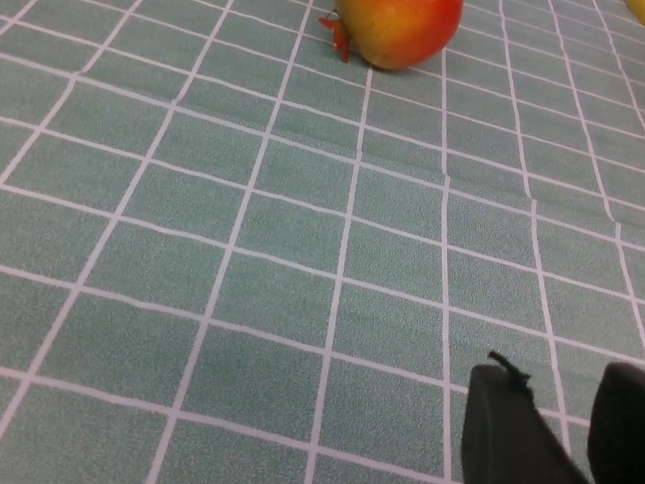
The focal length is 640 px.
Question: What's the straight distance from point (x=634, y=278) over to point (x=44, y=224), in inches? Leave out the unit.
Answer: 10.7

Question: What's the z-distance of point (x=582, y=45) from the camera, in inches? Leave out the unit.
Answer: 19.7

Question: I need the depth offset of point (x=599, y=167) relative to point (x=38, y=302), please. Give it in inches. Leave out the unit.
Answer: 6.5

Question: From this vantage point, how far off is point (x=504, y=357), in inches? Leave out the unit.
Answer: 10.4

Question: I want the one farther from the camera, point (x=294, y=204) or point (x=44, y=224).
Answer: point (x=294, y=204)

